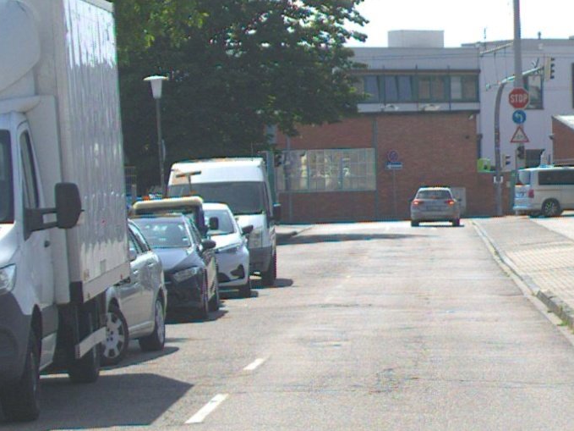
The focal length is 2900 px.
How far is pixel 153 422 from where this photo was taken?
21.7 meters

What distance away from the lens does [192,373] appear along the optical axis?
27.0 m

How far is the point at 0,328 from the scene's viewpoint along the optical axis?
18000 millimetres

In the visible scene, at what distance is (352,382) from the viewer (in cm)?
2488

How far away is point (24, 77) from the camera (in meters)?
21.9

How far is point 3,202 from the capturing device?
1872 cm

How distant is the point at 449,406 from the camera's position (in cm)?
2217

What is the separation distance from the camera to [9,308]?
18.3 m
